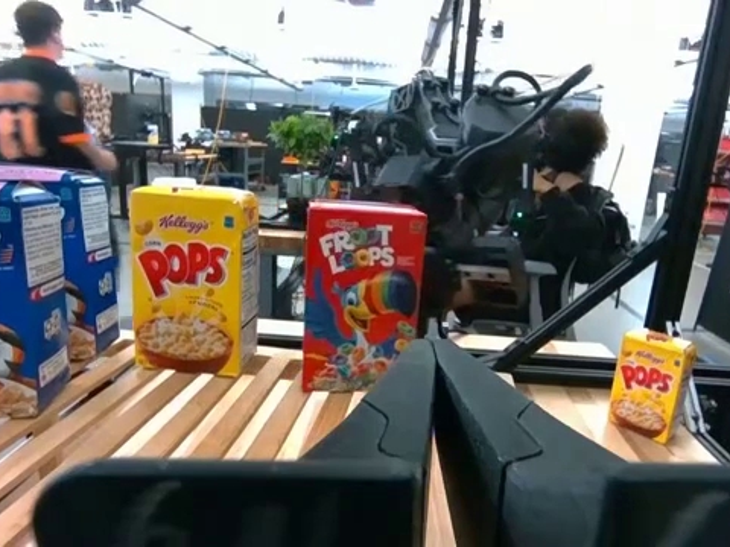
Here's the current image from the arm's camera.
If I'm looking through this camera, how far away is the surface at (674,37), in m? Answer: around 3.562 m
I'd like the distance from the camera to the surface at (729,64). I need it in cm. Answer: around 59.8 cm
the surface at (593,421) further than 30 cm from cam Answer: yes
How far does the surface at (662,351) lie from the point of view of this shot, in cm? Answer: around 55.9 cm
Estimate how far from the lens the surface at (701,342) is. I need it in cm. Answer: around 326.5 cm
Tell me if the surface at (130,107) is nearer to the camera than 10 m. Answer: yes
